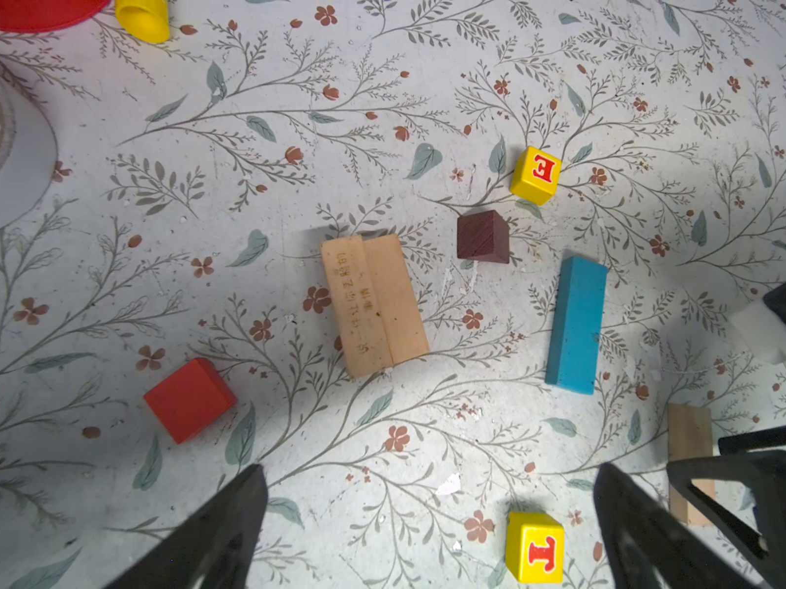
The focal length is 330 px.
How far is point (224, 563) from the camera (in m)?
0.08
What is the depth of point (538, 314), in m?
0.25
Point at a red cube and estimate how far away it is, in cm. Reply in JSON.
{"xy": [191, 397], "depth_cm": 17.4}
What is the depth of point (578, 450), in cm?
23.5
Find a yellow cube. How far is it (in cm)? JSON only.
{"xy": [535, 532], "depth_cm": 19.9}
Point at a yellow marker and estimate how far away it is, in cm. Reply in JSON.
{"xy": [136, 19], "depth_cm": 20.0}
